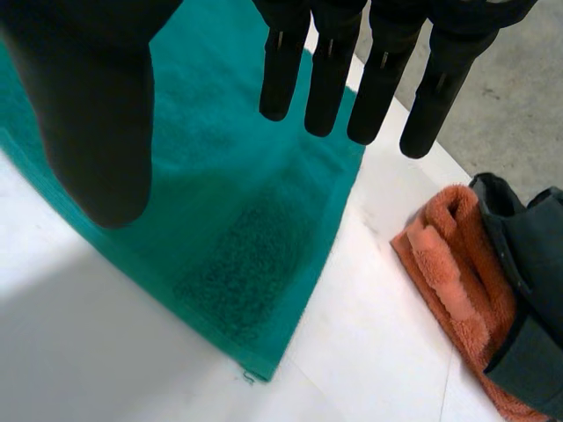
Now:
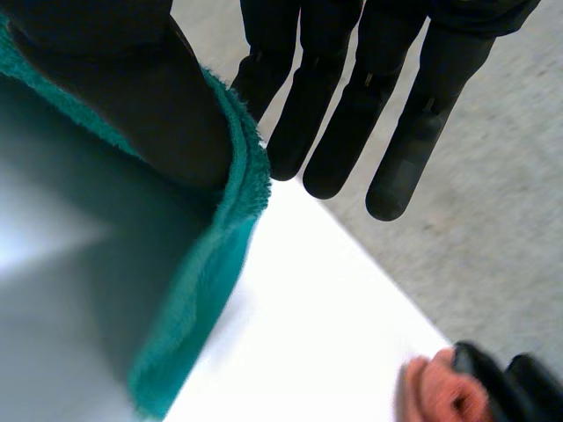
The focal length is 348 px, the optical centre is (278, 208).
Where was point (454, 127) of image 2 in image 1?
out of view
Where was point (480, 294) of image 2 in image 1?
[541, 160]
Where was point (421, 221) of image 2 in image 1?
[481, 85]
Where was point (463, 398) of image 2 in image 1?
[458, 201]
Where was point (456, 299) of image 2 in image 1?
[513, 167]
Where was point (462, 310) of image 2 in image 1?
[519, 178]
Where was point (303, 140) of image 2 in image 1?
moved
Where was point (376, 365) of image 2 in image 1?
[397, 192]
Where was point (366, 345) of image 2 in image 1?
[390, 178]
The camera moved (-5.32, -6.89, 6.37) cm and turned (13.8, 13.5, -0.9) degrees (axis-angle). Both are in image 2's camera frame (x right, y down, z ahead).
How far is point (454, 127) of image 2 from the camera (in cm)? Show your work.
Match in image 1: out of view, so can't triangulate
Depth by eye ≈ 52.9 cm
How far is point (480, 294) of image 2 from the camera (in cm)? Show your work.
Match in image 1: (541, 160)
Lens distortion: small
With the camera's turn undone = (541, 160) rotated by (-13.8, -13.5, 0.9) degrees = (429, 248)
Shift in x = 429 − 480 = -51 px
Pixels from centre = 429 − 278 = 151 px
Depth = (focal length × move right − pixels from centre × move ahead) ÷ shift = (348 × (-5.32) − 151 × 6.37) ÷ (-51) = (-1851.36 − 961.87) ÷ (-51) = -2813.23 ÷ (-51) = 55.2 cm
